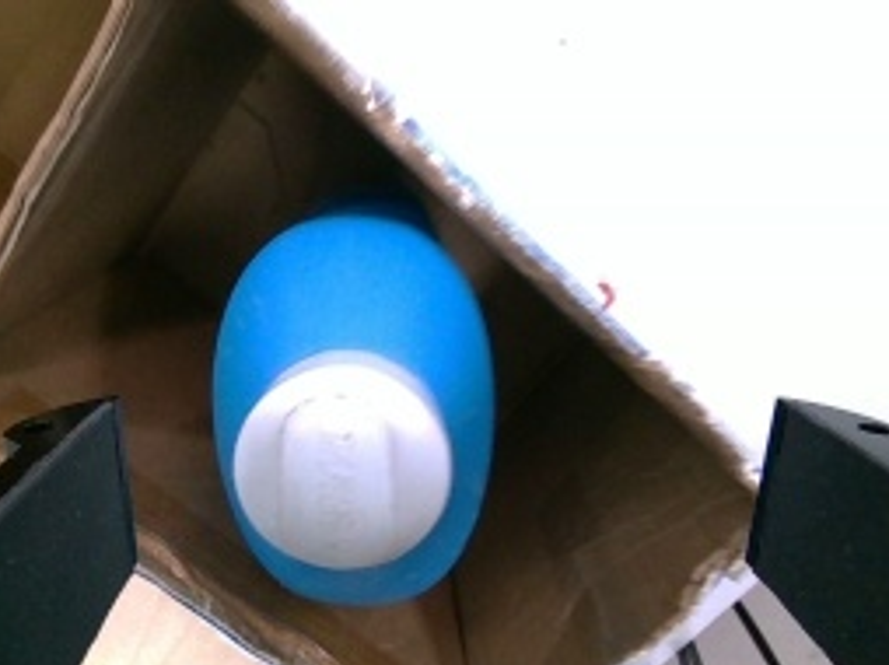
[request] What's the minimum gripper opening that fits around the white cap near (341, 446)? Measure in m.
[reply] 0.033 meters
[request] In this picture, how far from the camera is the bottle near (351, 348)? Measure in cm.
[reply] 11.8 centimeters
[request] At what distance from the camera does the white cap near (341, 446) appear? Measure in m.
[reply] 0.108 meters
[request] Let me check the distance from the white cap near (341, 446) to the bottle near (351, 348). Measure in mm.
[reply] 18 millimeters
